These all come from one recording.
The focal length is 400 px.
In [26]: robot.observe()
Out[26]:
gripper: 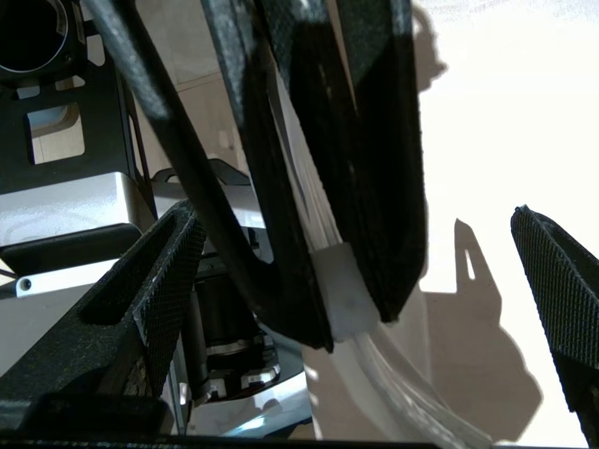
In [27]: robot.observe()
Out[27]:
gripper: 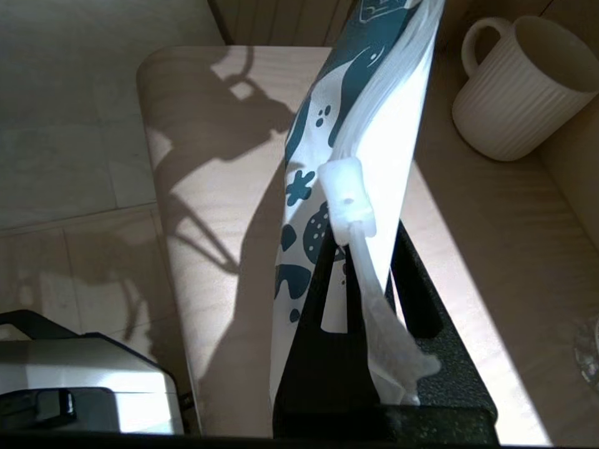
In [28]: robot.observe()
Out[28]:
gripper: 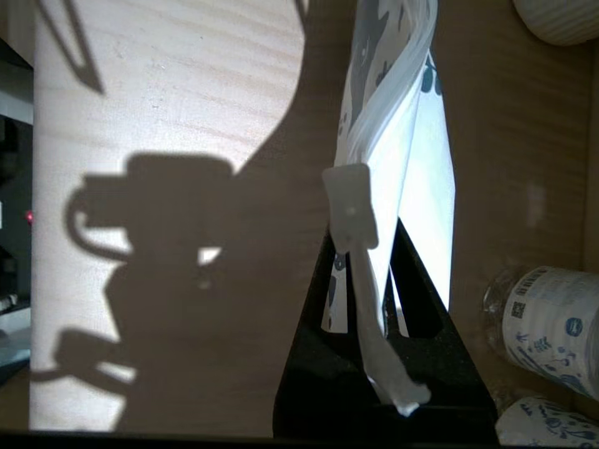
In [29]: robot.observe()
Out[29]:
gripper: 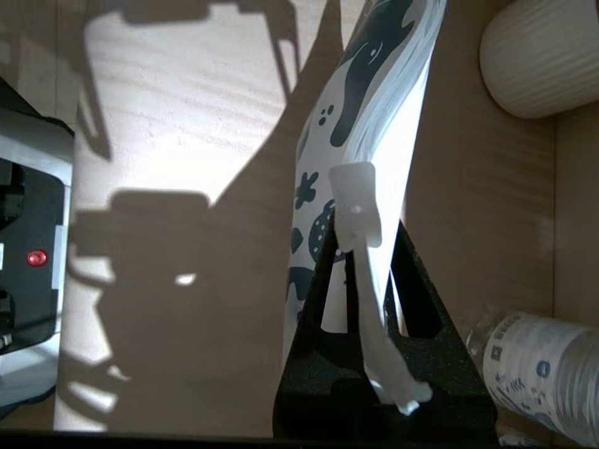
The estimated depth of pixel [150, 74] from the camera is 9.6 in.
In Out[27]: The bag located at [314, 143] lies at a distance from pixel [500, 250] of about 9.5 in.
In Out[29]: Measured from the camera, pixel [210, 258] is 9.4 in away.
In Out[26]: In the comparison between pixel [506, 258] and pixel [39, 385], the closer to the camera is pixel [39, 385].
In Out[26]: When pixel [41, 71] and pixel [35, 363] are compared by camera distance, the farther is pixel [41, 71].
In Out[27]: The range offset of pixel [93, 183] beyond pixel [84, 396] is 18.3 in.
